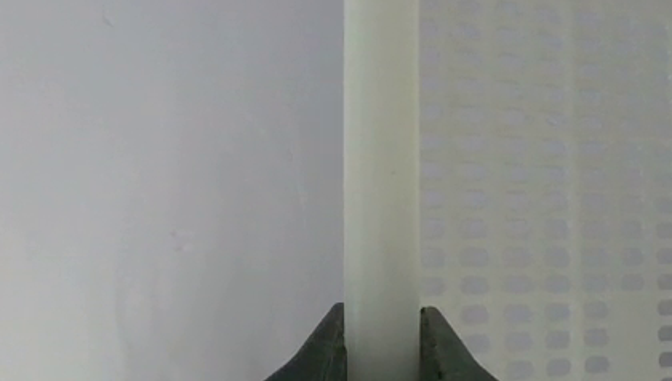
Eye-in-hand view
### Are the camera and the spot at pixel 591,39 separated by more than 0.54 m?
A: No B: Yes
A: No

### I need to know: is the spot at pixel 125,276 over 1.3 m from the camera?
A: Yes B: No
B: No

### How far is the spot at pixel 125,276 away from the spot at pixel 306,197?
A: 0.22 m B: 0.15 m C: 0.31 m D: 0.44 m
B: 0.15 m

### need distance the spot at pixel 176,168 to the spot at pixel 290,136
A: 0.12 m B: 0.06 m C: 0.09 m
C: 0.09 m

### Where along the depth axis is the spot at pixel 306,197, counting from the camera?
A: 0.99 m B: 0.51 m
B: 0.51 m

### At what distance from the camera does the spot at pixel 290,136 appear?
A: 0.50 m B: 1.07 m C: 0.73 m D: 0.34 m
A: 0.50 m

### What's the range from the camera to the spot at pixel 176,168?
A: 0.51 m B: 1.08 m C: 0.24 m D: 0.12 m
A: 0.51 m

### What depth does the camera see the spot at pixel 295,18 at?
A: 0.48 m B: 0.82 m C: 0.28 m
A: 0.48 m

